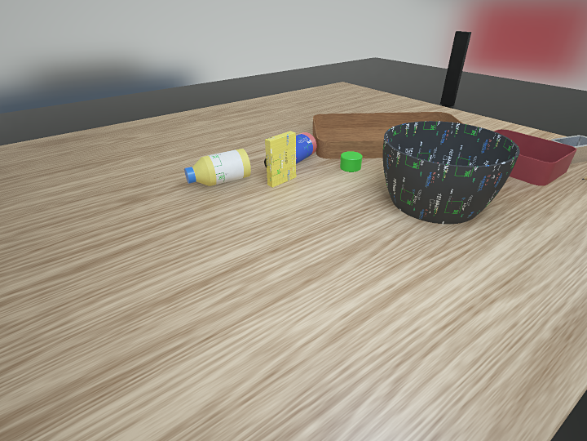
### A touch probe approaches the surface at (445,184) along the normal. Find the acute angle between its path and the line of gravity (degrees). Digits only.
83

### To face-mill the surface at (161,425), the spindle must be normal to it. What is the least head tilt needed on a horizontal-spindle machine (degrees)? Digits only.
90

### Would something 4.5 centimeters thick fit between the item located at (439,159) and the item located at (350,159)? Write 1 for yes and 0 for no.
1

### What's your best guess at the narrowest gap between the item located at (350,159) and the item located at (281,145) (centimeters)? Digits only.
10.3

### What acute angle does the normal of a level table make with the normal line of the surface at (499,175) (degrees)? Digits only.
85

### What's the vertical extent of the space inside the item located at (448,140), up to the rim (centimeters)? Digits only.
10.9

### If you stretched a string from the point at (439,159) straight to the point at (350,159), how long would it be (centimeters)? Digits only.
17.1

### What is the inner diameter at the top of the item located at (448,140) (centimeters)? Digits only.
19.7

